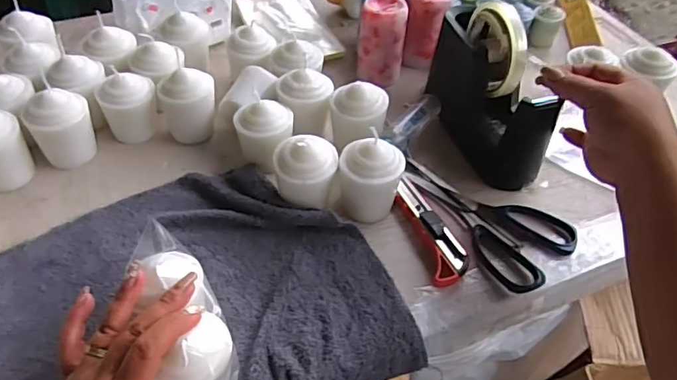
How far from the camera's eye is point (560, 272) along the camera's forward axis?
0.454 meters

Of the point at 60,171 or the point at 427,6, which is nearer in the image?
the point at 60,171

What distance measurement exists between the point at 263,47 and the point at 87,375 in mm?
389

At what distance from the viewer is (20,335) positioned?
1.264 feet

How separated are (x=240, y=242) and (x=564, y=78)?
11.91 inches

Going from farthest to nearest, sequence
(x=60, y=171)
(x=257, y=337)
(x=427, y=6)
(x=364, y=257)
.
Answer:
(x=427, y=6) → (x=60, y=171) → (x=364, y=257) → (x=257, y=337)

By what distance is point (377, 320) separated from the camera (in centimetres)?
41.0

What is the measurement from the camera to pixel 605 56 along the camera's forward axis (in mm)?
568

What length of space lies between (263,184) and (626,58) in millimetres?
423

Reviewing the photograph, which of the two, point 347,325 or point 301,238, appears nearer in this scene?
point 347,325

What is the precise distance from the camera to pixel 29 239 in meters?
0.450

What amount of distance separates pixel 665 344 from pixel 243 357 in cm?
29.4

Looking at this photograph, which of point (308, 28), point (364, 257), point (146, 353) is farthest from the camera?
point (308, 28)

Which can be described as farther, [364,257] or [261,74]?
[261,74]

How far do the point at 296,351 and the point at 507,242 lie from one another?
0.704 feet

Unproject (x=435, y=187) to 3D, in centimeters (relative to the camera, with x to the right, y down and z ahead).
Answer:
(9.6, -0.2, 51.4)

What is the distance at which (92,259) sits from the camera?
0.438 metres

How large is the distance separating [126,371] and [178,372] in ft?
0.099

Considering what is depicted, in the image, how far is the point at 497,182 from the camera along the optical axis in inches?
20.19

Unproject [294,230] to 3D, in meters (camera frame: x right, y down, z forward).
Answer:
(-0.040, 0.038, 0.465)

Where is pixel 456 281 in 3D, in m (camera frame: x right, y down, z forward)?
(0.098, 0.077, 0.428)

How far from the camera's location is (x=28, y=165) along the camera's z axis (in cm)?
49.6

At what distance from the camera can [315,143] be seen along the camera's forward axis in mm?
457
